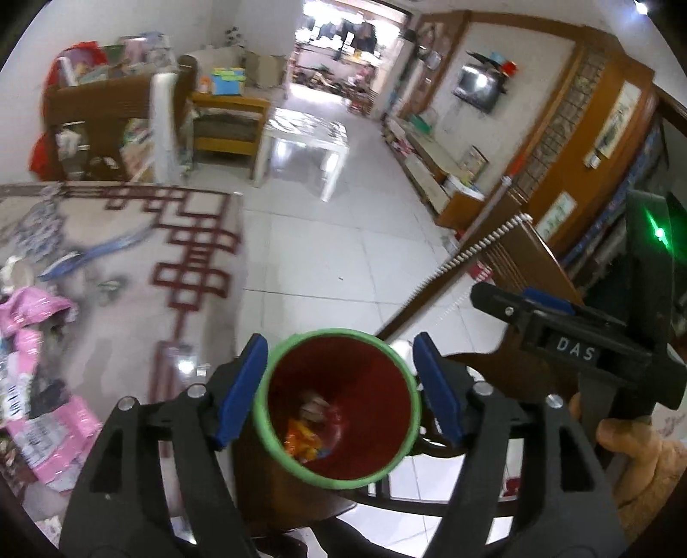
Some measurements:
Seen from the camera, point x=176, y=99 lies at a depth of 0.30 m.
Seen from the camera, point x=345, y=124 lies at a depth of 3.35 m.
Seen from the camera, point x=397, y=67 lies at a depth of 3.40 m.
Seen from the camera, point x=347, y=82 lies at a depth of 4.29 m.
